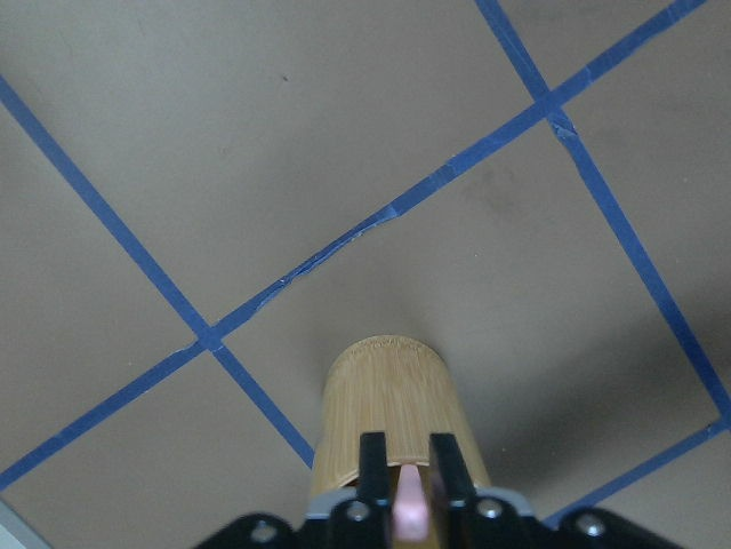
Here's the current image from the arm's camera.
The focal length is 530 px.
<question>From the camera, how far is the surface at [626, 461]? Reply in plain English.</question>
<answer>Its depth is about 13.6 in.</answer>
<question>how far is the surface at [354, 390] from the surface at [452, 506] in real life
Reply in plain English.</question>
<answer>I'd say 5.9 in.</answer>
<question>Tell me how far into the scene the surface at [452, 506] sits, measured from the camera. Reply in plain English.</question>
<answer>Close to 4.7 in.</answer>
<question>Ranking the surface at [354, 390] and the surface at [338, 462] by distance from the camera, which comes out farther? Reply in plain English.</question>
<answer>It's the surface at [354, 390].</answer>
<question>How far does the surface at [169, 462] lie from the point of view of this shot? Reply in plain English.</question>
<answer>Around 13.5 in.</answer>
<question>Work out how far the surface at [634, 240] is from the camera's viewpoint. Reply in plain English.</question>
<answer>Its depth is about 12.2 in.</answer>
